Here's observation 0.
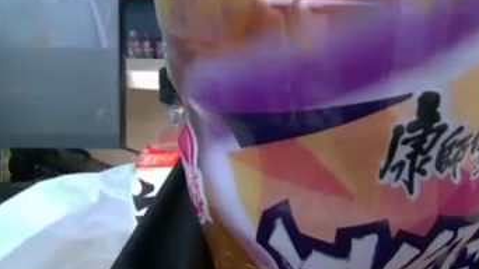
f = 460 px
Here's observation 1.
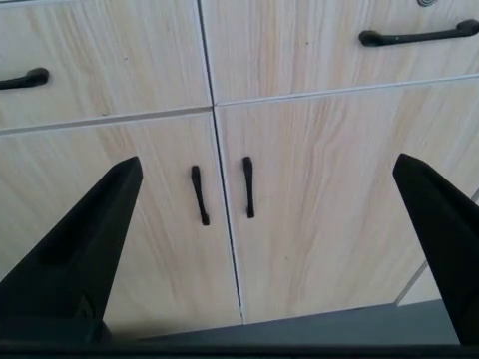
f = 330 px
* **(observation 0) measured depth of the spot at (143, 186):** 219 millimeters
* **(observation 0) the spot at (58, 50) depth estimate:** 510 millimeters
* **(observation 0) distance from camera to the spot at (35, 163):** 709 millimeters
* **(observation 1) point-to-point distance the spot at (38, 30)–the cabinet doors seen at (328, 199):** 435 millimeters
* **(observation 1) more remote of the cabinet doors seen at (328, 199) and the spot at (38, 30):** The cabinet doors seen at (328, 199)
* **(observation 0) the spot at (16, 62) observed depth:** 522 millimeters
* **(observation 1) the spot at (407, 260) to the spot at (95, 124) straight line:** 764 millimeters
